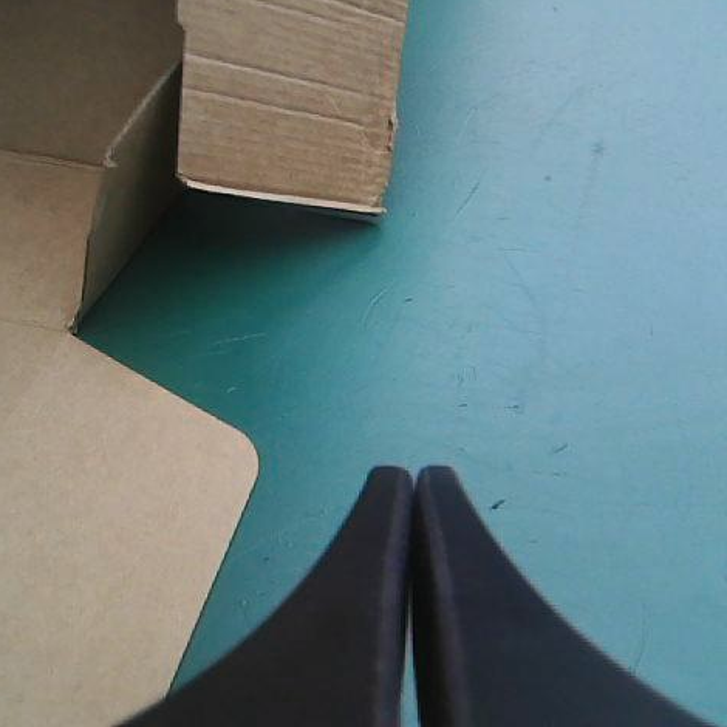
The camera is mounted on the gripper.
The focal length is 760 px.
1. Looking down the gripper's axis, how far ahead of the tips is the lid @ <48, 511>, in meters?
approx. 0.119 meters
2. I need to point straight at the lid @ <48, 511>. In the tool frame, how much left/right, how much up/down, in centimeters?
left: 12.2 centimeters, down: 8.0 centimeters
